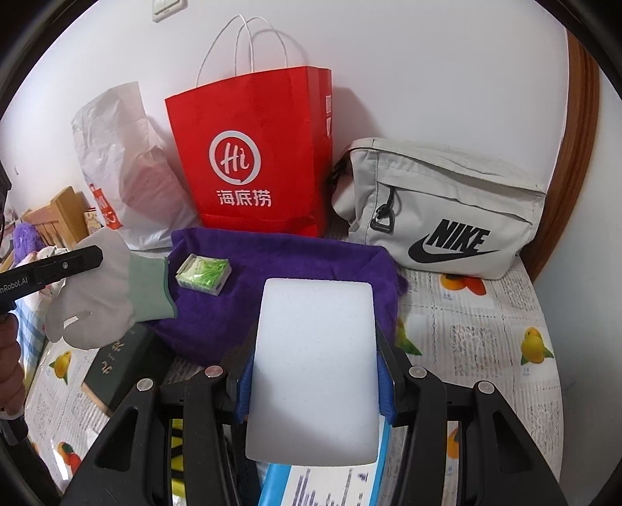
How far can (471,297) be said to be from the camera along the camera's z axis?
30.4 centimetres

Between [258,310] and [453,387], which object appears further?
[258,310]

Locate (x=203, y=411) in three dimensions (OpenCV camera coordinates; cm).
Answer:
(-3.3, 4.3, 5.5)

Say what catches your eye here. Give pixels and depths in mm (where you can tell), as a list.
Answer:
- white foam sponge block (315, 362): 88 mm
- grey Nike pouch (443, 210): 276 mm
- glove (97, 296)
- dark green book (116, 366)

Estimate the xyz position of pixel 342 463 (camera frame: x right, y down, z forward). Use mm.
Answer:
(10, 73, 66)

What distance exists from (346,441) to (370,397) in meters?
0.019

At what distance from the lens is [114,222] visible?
12.67 inches

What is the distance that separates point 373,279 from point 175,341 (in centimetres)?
25.1

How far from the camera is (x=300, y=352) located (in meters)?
0.090

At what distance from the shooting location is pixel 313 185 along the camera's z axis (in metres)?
0.310

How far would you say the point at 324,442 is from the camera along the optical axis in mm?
70

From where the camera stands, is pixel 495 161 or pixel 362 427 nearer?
pixel 362 427

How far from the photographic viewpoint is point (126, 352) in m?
0.190

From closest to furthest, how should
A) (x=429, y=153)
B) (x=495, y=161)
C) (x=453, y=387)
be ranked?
(x=453, y=387) < (x=429, y=153) < (x=495, y=161)

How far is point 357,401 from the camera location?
0.079m

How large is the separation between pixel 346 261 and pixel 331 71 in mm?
296

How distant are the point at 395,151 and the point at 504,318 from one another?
29.0 centimetres

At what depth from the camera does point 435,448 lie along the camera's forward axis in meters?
0.042
